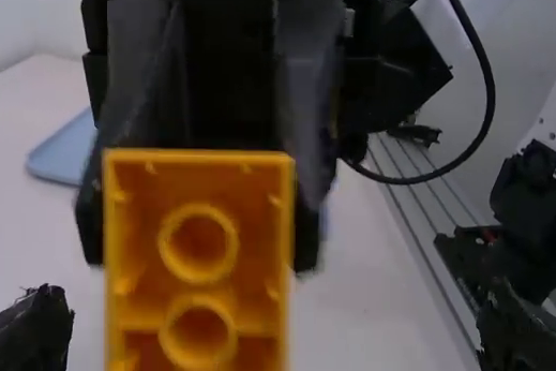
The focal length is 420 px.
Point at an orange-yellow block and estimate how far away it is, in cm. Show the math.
Location: (198, 220)
Opposite edges: (106, 280), (287, 280)
Size in pixels = 287 - 106 = 181 px
Actual size ≈ 2.7 cm
Distance = focal length * actual size / size in pixels = 420 * 2.7 / 181 = 6.3 cm
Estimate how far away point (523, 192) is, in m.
0.366
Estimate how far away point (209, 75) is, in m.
0.132
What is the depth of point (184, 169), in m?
0.064
